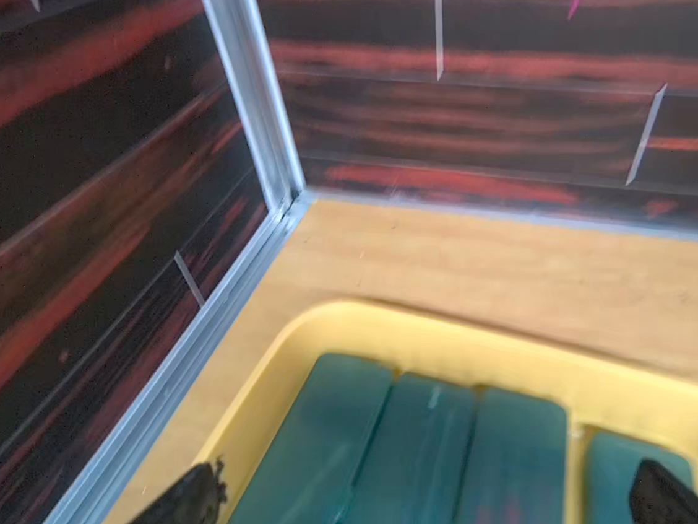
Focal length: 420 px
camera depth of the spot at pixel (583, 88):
38.2 centimeters
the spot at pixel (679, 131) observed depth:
37.2 centimeters
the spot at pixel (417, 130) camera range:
48.0 centimeters
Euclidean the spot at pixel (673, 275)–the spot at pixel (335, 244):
38.2 centimeters
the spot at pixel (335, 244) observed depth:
52.4 centimeters
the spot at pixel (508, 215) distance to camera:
50.5 centimeters
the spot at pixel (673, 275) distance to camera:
39.6 centimeters
